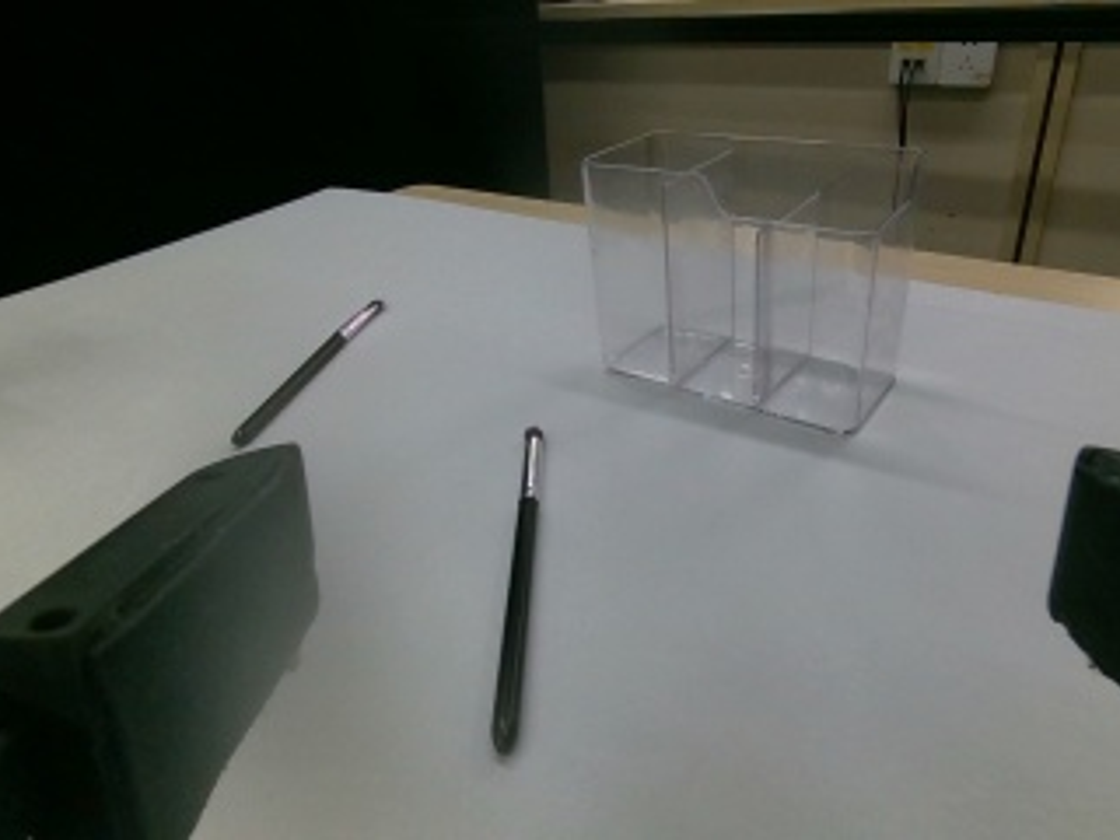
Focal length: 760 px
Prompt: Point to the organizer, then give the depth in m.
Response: (x=750, y=274), 0.295 metres

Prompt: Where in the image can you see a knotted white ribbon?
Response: not in this picture

